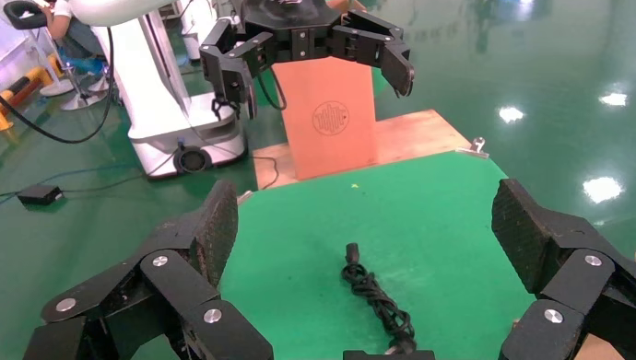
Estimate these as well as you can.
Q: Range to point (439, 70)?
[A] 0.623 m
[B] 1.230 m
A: [B]
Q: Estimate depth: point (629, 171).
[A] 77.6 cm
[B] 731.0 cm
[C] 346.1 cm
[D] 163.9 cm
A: [A]
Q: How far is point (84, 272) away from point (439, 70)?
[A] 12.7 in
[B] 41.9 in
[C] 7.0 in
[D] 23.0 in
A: [B]
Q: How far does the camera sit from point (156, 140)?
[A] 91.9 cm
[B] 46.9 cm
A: [A]
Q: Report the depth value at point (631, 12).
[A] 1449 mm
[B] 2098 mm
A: [A]
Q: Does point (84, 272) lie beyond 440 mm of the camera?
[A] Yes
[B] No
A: [A]
